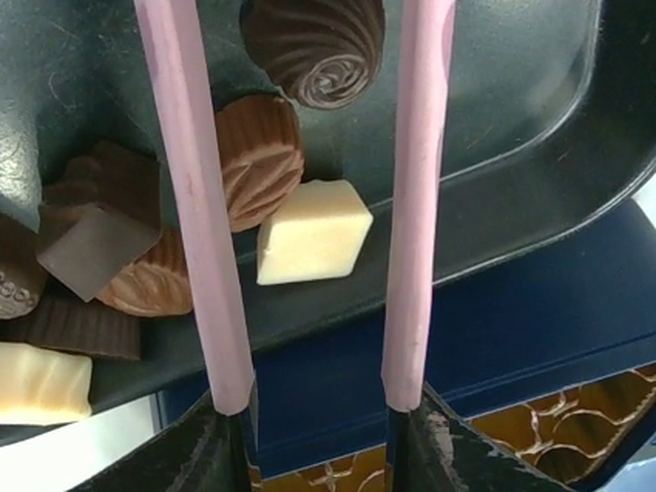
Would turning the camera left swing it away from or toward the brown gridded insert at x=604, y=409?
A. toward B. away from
B
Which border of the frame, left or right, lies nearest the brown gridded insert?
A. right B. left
A
